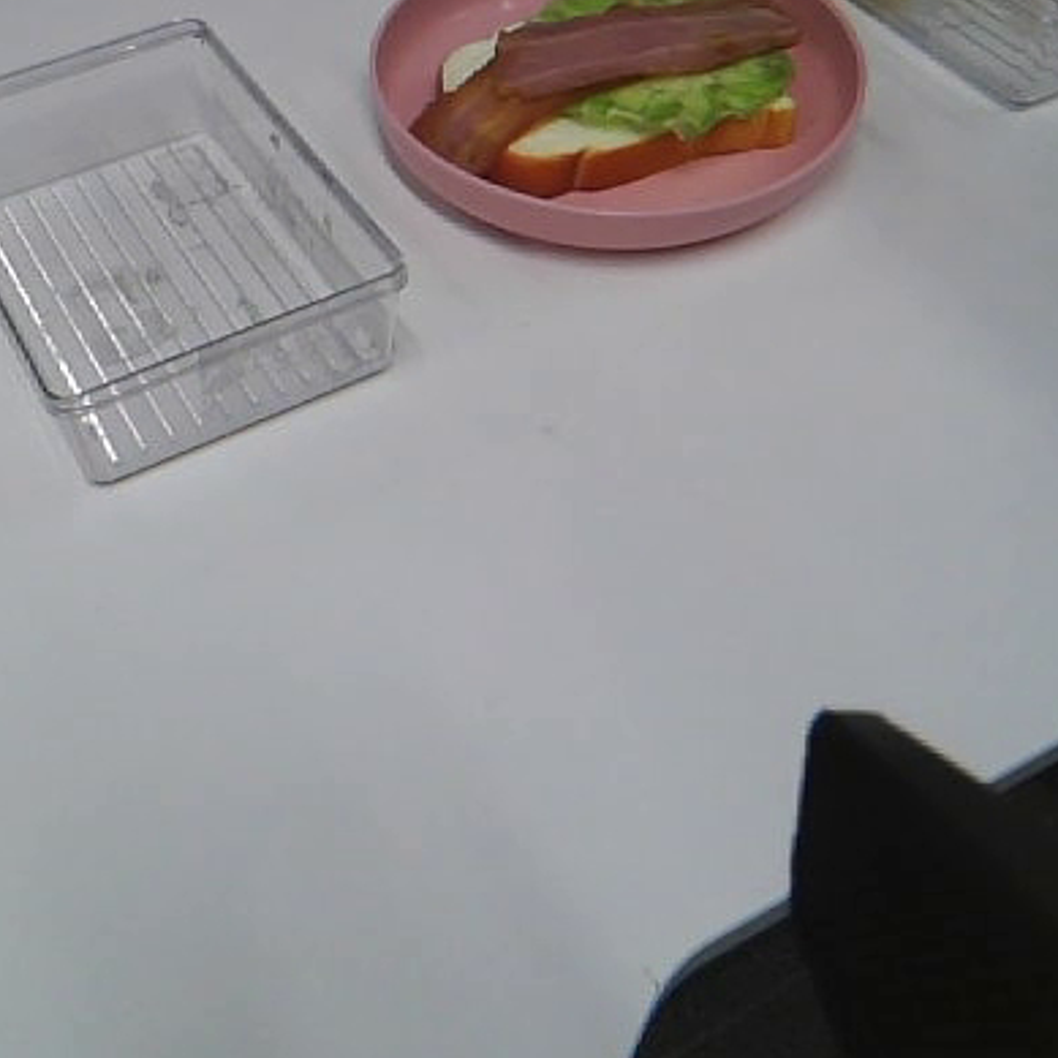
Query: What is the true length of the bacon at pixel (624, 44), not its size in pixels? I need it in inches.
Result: approximately 5.3 in
